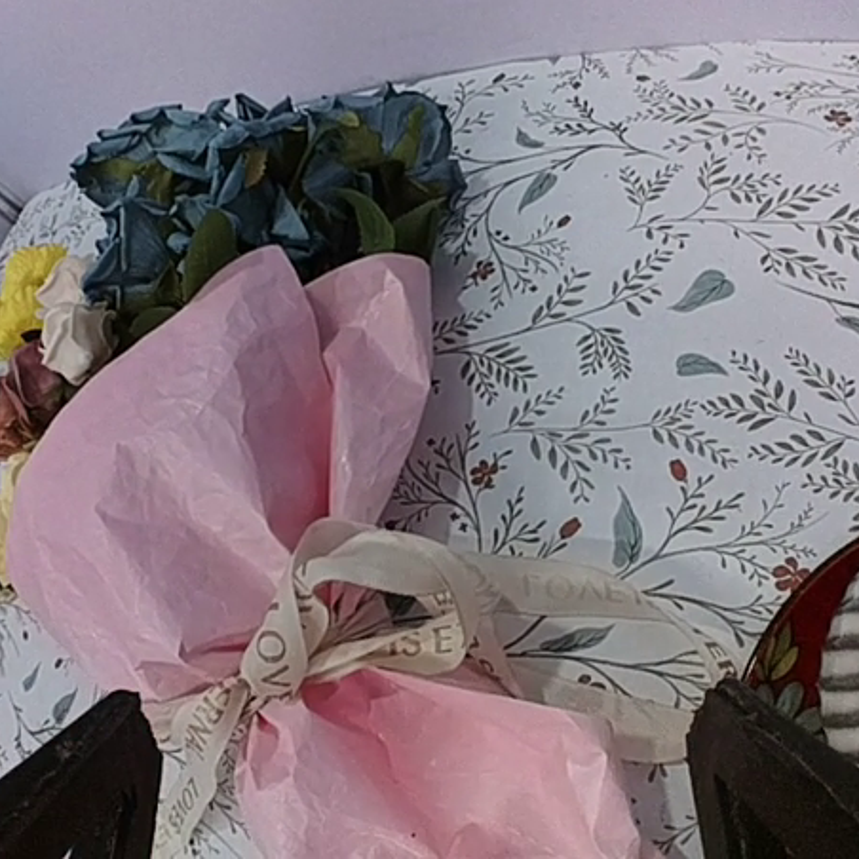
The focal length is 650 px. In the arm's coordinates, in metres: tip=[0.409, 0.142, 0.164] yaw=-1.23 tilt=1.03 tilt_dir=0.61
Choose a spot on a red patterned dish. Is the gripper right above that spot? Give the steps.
Red patterned dish: pixel (785, 664)
Going straight down, the gripper lands at: (558, 727)
Error right in the picture ≈ 0.071 m
Error up in the picture ≈ 0.010 m
Picture right, in the arm's axes = (cos(yaw), sin(yaw)) = (cos(-1.23), sin(-1.23)) = (0.334, -0.942)
Picture up, in the arm's axes = (-sin(yaw), cos(yaw)) = (0.942, 0.334)
Move = error right × picture right + error up × picture up = 0.071 × (0.334, -0.942) + 0.010 × (0.942, 0.334) = (0.033, -0.064) m
New position = tip + move = (0.409, 0.142) + (0.033, -0.064) = (0.442, 0.078) m
Length of the move = √(0.033² + (-0.064)²) = 0.072 m
Lined up (within 0.02 m)? 0.072 ≥ 0.02, so no
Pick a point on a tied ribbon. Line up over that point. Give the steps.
Tied ribbon: pixel (305, 645)
Going straight down, the gripper lands at: (558, 727)
Error right in the picture ≈ -0.081 m
Error up in the picture ≈ 0.031 m
Picture right, in the arm's axes = (cos(yaw), sin(yaw)) = (cos(-1.23), sin(-1.23)) = (0.334, -0.942)
Picture up, in the arm's axes = (-sin(yaw), cos(yaw)) = (0.942, 0.334)
Move = error right × picture right + error up × picture up = -0.081 × (0.334, -0.942) + 0.031 × (0.942, 0.334) = (0.002, 0.087) m
New position = tip + move = (0.409, 0.142) + (0.002, 0.087) = (0.411, 0.229) m
Length of the move = √(0.002² + 0.087²) = 0.087 m
Lined up already (within 0.02 m)? 0.087 ≥ 0.02, so no
